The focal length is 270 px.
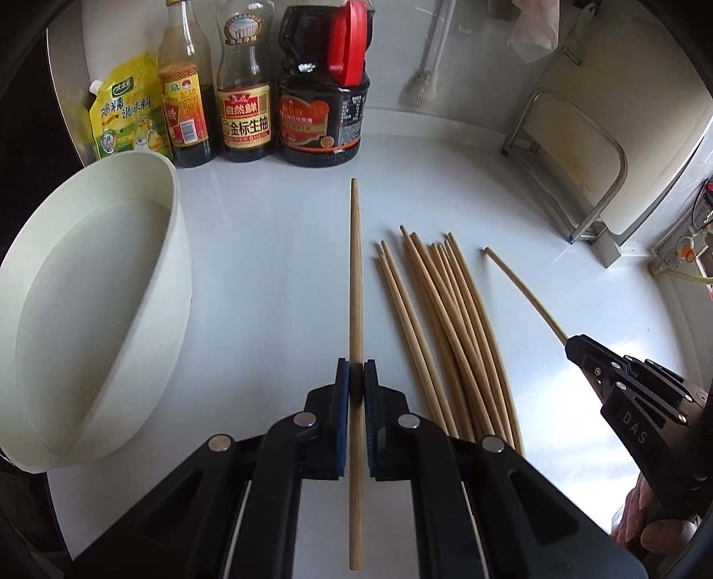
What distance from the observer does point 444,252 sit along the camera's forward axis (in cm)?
24.6

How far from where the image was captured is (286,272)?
0.218 m

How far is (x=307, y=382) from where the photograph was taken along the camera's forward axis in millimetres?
178

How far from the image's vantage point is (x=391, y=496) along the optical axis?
0.475ft

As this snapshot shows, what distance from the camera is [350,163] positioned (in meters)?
0.305

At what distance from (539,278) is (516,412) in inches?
6.34

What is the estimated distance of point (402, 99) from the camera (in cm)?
31.9

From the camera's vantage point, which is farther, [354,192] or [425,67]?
[425,67]

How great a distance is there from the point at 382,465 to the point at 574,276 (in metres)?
0.358

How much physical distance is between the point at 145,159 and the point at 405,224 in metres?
0.264

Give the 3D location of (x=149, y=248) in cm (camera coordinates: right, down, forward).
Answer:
(-17.9, -4.3, 18.4)

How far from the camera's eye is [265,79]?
206 mm

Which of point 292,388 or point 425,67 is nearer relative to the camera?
point 292,388

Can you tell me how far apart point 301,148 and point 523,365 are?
1.033 feet

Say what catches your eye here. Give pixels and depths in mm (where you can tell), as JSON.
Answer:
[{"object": "white tabletop", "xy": [268, 276], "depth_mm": 214}, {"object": "metal rack", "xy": [597, 187]}, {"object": "yellow pouch", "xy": [127, 111]}, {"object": "white bowl", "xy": [174, 249], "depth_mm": 130}]

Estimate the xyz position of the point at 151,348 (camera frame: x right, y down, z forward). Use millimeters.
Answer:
(-109, 26, 114)

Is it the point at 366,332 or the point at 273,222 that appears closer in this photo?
the point at 366,332

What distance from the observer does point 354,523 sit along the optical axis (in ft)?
0.315
